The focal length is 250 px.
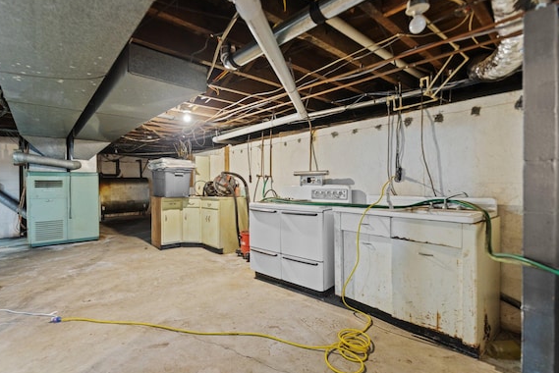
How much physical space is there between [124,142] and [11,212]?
2.79m

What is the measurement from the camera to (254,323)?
2094 mm

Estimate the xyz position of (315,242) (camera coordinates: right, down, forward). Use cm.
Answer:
(36, 57, 255)

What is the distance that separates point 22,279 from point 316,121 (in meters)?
4.54

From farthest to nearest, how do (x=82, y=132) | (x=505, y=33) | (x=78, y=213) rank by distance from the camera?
1. (x=78, y=213)
2. (x=82, y=132)
3. (x=505, y=33)

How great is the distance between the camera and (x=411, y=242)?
1989 mm

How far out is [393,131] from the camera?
285 centimetres

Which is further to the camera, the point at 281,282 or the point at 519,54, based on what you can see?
the point at 281,282

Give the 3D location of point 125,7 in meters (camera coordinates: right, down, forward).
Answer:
(-0.80, -0.93, 1.27)

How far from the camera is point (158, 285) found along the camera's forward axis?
9.40 feet

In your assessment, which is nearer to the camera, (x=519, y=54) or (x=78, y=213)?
(x=519, y=54)

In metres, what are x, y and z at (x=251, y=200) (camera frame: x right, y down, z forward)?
(-0.54, 0.27, 4.60)

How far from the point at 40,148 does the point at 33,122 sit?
1.75 meters

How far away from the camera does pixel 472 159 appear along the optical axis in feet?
7.74

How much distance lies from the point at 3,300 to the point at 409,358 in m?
3.73

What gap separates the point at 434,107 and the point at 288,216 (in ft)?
6.03

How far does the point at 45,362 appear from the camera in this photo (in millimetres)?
1567

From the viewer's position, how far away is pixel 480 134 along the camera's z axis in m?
2.32

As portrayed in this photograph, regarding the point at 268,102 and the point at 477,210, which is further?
the point at 268,102

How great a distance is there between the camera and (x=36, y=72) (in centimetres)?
188

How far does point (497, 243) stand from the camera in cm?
217

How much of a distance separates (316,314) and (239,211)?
2.50m

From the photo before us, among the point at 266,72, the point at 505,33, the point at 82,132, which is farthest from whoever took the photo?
the point at 82,132
